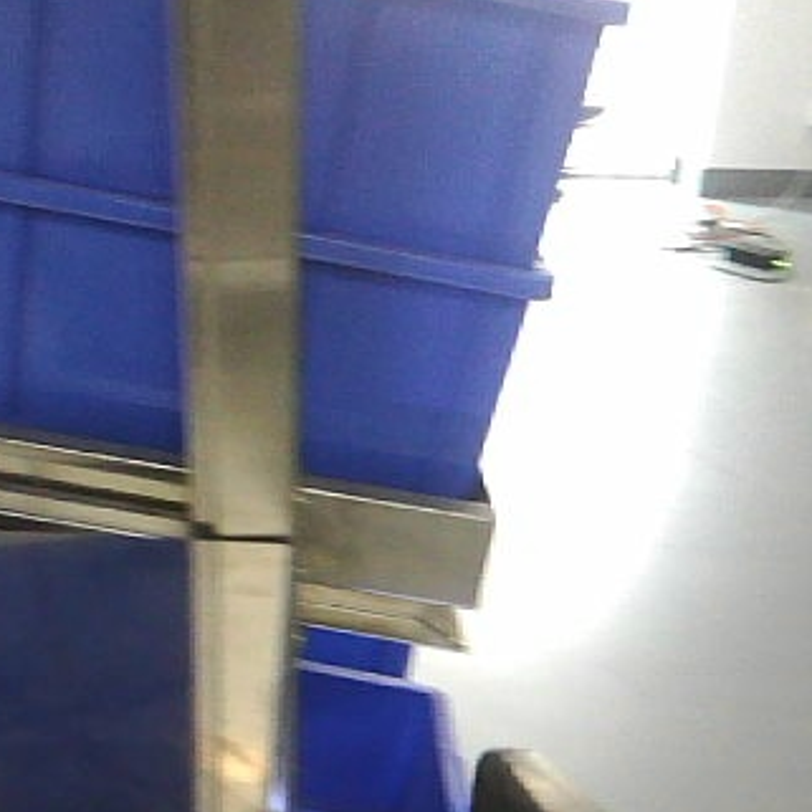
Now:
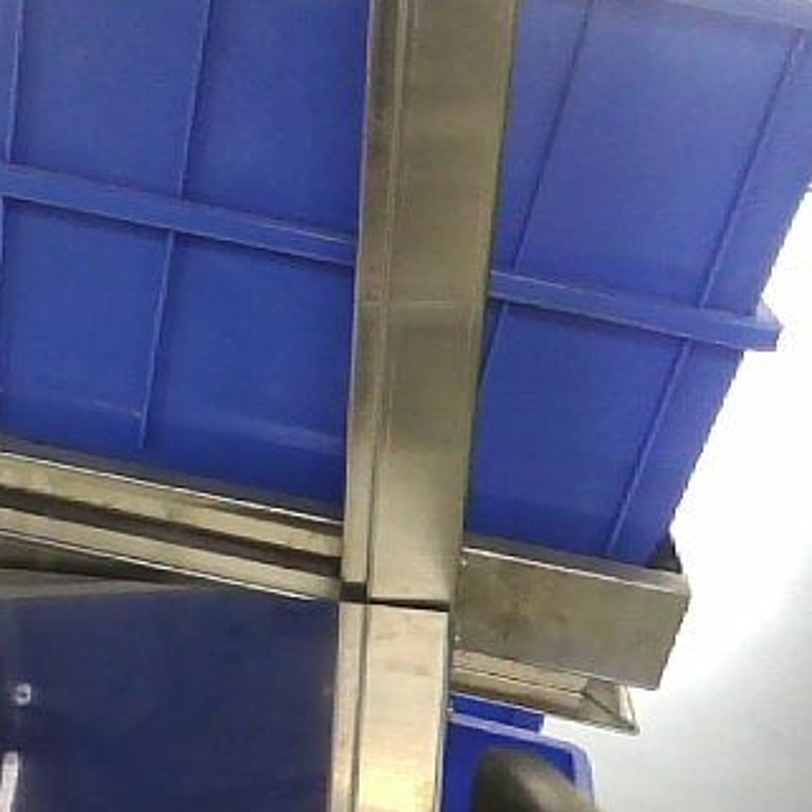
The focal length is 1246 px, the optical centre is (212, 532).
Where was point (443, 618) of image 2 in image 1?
[284, 549]
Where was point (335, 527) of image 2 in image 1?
[182, 474]
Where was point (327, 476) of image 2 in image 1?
[173, 429]
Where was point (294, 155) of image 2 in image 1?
[126, 134]
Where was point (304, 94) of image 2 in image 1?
[131, 78]
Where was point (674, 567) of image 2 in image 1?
[483, 498]
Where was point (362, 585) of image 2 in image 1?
[210, 524]
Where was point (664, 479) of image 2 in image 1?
[467, 420]
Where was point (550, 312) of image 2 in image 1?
[362, 271]
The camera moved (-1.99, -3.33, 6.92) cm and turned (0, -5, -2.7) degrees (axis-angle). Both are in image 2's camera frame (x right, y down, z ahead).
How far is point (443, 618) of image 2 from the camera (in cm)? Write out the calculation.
Match in image 1: (284, 549)
Lens distortion: small
Without the rotation = (284, 549) rotated by (0, 5, 2.7) degrees = (393, 555)
Disparity in y = 555 - 618 = -63 px
Pixels from centre = 555 - 532 = 23 px
Depth = (focal length * move down - pixels from centre * move ahead) / disparity = (1246 * (-3.33) - 23 * 6.92) / (-63) = (-4149.18 - 159.16) / (-63) = -4308.34 / (-63) = 68.4 cm
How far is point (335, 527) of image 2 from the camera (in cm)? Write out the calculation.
Match in image 1: (182, 474)
Lens distortion: small
Without the rotation = (182, 474) rotated by (0, 5, 2.7) degrees = (294, 475)
Disparity in y = 475 - 527 = -52 px
Pixels from centre = 475 - 532 = -57 px
Depth = (focal length * move down - pixels from centre * move ahead) / disparity = (1246 * (-3.33) - (-57) * 6.92) / (-52) = (-4149.18 - (-394.44)) / (-52) = -3754.74 / (-52) = 72.2 cm
